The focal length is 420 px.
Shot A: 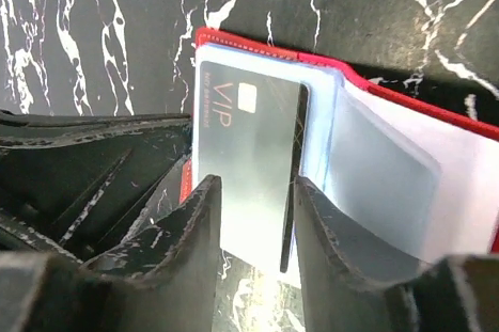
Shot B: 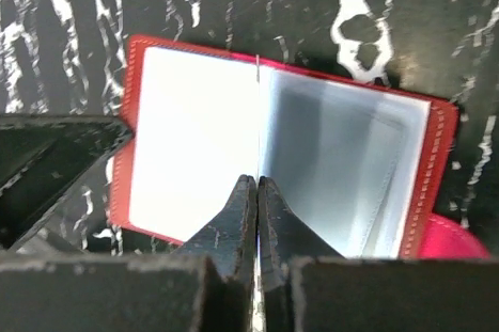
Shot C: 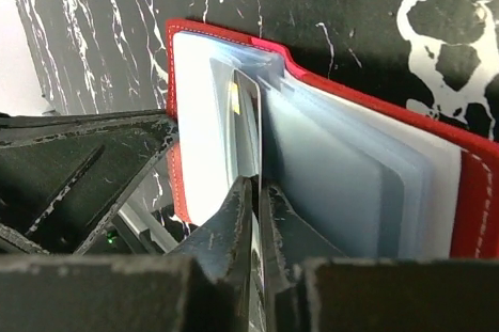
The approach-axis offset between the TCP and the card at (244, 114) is 2.4 centimetres.
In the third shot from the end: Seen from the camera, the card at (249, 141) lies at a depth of 17.5 centimetres.
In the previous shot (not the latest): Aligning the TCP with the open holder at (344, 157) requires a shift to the right.
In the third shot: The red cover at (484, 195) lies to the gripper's right.
